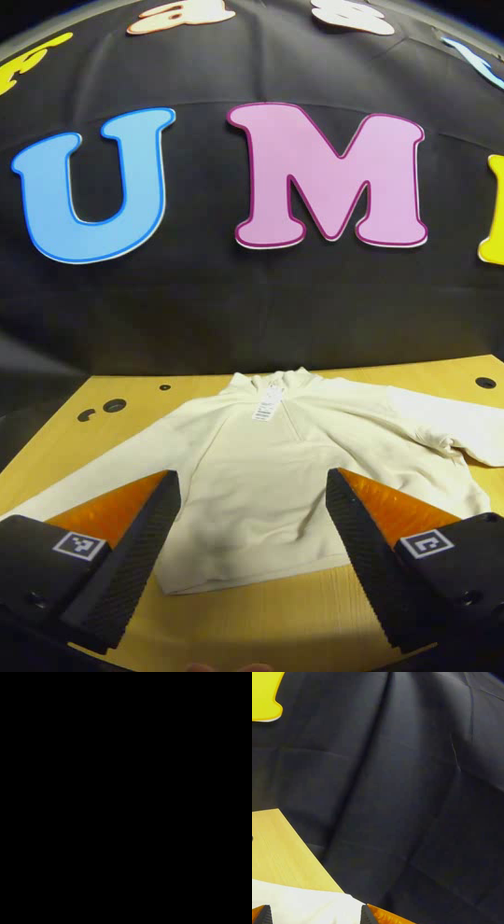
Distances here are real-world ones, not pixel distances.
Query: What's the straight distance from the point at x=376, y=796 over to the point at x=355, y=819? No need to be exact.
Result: About 109 millimeters.
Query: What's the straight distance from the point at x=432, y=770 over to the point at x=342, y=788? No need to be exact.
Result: About 302 millimeters.
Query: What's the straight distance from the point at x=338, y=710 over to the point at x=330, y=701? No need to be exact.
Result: About 42 millimeters.
